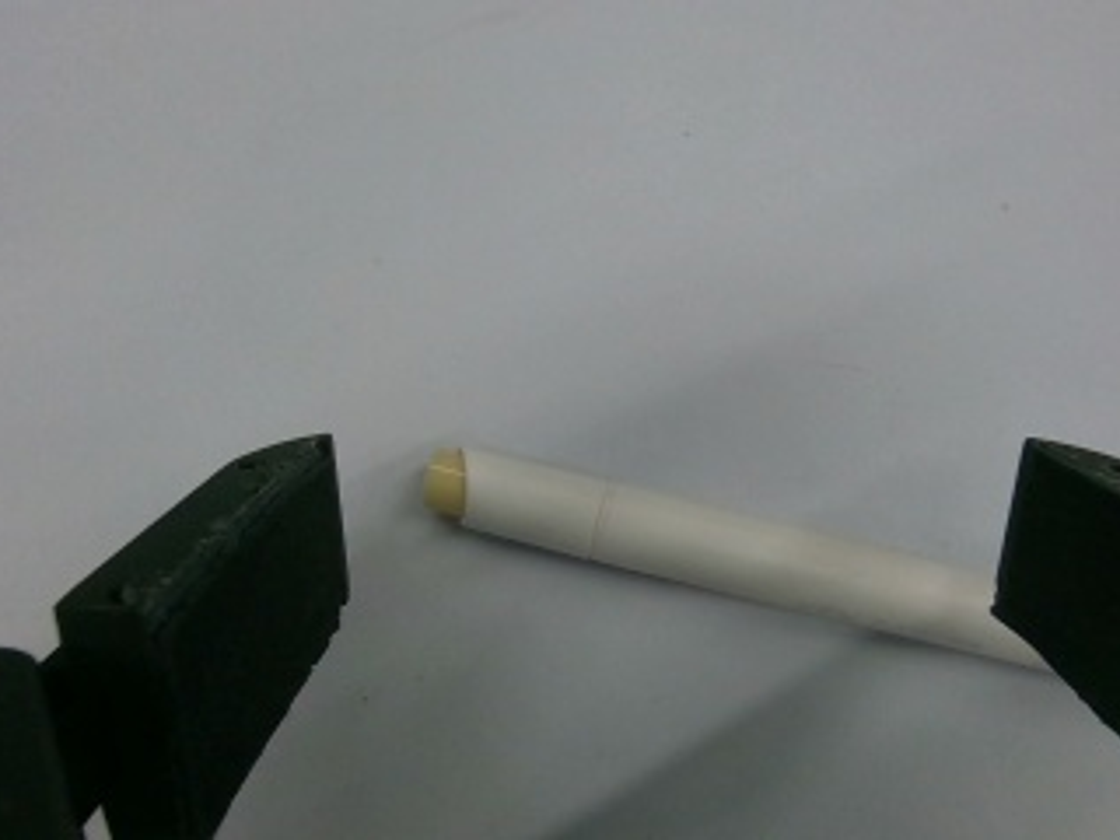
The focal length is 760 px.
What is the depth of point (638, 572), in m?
0.12
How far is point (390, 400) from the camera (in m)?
0.14
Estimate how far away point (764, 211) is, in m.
0.16
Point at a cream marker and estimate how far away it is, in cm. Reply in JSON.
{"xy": [596, 519], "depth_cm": 11.8}
